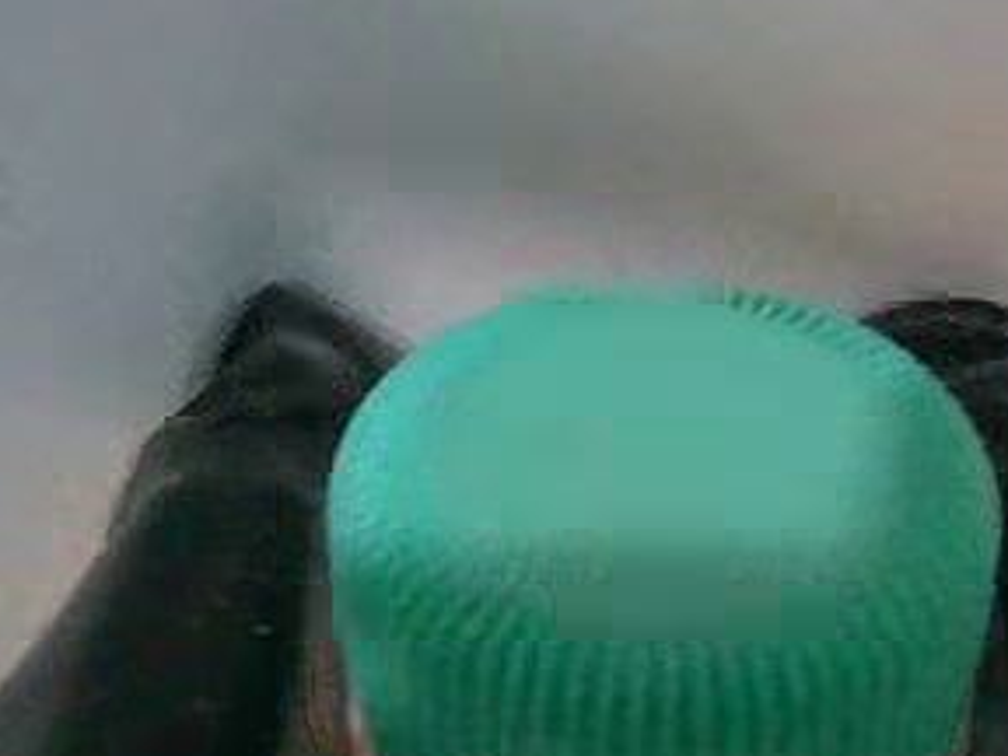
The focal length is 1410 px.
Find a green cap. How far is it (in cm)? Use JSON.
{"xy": [656, 575], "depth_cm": 6.4}
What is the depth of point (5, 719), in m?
0.06
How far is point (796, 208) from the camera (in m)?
0.09
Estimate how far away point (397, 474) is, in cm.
6.9
